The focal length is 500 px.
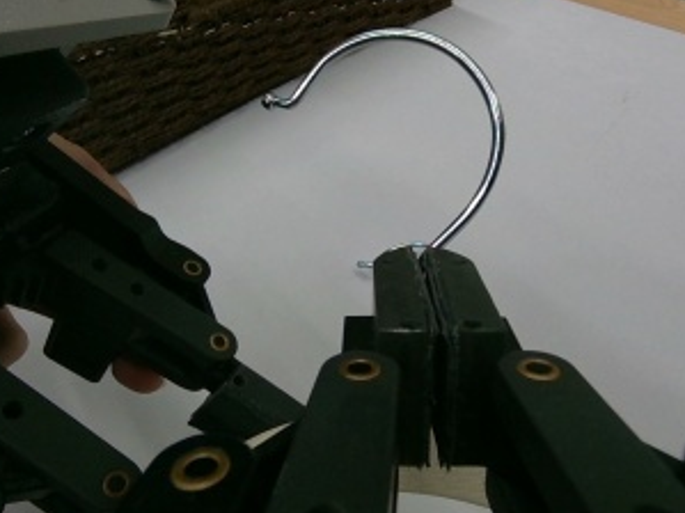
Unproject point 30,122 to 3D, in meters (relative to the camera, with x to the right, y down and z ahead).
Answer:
(-0.065, -0.028, 0.108)

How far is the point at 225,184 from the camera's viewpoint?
311mm

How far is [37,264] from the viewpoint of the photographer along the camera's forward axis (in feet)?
0.40

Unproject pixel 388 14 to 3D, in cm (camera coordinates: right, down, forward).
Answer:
(3.6, -18.9, 38.6)

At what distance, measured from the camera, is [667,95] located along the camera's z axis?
30.1 cm

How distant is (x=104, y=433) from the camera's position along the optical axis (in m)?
0.21

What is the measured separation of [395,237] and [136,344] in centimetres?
15.5

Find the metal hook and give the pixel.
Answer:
[498,124]

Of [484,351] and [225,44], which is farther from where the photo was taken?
[225,44]

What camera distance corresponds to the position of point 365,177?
29.5 centimetres

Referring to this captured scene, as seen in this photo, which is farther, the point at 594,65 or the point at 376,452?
the point at 594,65

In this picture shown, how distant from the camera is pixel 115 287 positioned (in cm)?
11.7

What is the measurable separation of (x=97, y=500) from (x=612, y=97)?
1.112 feet

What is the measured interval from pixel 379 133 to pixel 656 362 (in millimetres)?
205

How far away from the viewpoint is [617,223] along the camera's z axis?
0.24 meters

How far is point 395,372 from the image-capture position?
0.223 ft

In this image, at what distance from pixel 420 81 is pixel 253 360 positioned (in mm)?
234

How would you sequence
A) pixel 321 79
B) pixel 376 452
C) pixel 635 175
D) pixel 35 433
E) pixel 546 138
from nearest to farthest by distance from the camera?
pixel 376 452 < pixel 35 433 < pixel 635 175 < pixel 546 138 < pixel 321 79
